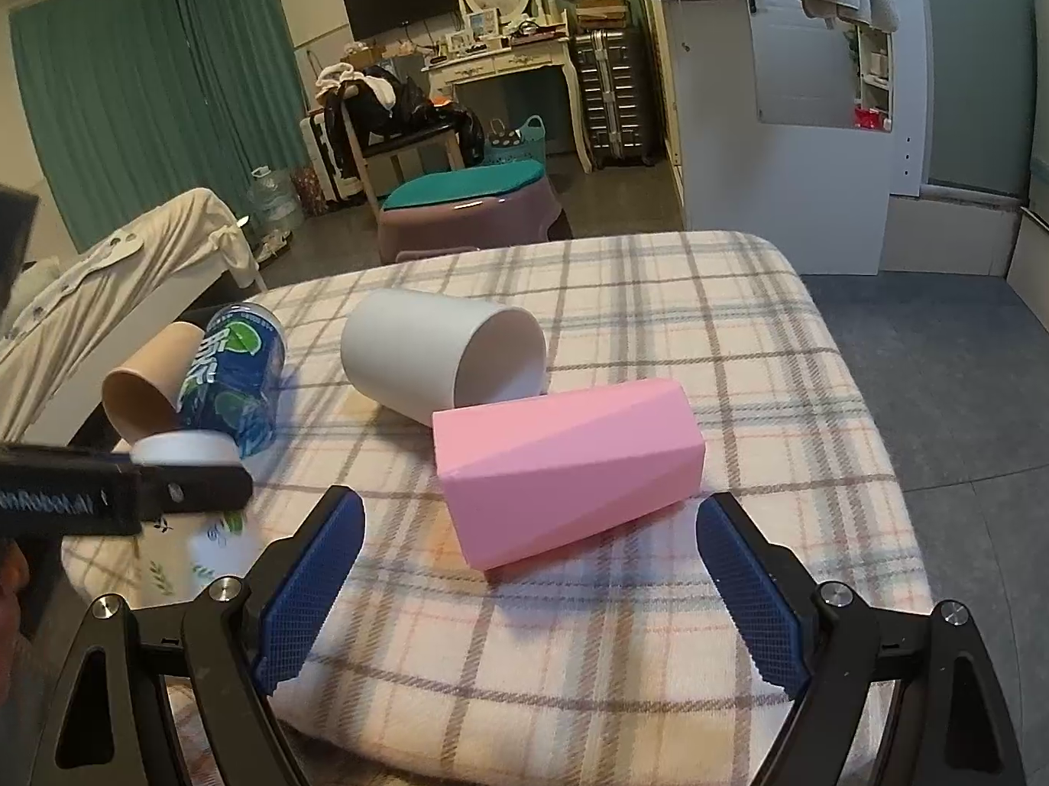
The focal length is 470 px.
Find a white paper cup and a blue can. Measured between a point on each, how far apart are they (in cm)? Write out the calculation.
White paper cup: at (419, 353), depth ~ 21.1 cm
Blue can: at (228, 391), depth ~ 24.1 cm
Difference in the image plane ~ 13.3 cm
Depth difference = 24.1 - 21.1 = 3.0 cm
Total distance = sqrt(difference in the image plane**2 + depth difference**2) = sqrt(13.3**2 + 3.0**2) = 13.6 cm
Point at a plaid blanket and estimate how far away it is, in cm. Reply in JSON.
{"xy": [598, 671], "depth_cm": 14.1}
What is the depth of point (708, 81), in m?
0.91
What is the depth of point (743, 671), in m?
0.13
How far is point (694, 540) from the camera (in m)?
0.17
